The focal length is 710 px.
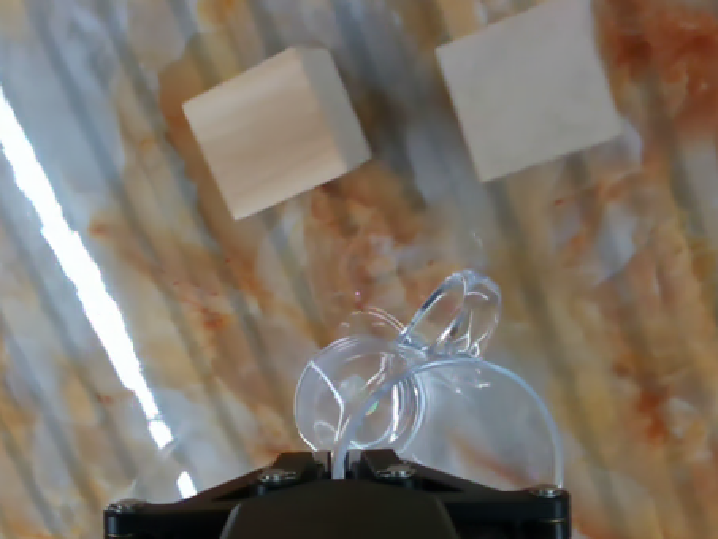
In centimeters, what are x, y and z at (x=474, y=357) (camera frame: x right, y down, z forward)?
(6.3, 4.8, 39.2)

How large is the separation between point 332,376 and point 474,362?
0.08 m

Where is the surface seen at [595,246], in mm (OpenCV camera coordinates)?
(119, -12, 365)

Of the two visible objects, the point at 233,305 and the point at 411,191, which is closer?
the point at 411,191

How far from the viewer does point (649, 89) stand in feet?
1.12

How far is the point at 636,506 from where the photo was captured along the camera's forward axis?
39.7 cm

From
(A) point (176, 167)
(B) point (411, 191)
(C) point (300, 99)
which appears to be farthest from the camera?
(A) point (176, 167)

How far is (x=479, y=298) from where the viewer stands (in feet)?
1.27

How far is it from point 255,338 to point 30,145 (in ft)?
0.58

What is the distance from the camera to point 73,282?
0.44 m

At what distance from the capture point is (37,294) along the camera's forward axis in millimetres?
450

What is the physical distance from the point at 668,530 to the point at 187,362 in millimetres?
291

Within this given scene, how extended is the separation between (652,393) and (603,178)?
0.384 ft

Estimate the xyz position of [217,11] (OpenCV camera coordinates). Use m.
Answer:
(-0.074, -0.135, 0.376)

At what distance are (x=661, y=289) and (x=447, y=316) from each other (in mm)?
108

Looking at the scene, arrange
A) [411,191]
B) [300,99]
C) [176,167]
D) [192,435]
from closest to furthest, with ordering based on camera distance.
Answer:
[300,99] < [411,191] < [176,167] < [192,435]

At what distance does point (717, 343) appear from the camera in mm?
365

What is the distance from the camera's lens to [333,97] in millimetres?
343

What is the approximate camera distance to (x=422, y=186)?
0.38 metres

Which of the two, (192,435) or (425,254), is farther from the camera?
(192,435)

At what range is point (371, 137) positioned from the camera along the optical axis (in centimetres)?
37.6

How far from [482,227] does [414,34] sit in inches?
4.06

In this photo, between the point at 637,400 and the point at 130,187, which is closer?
the point at 637,400
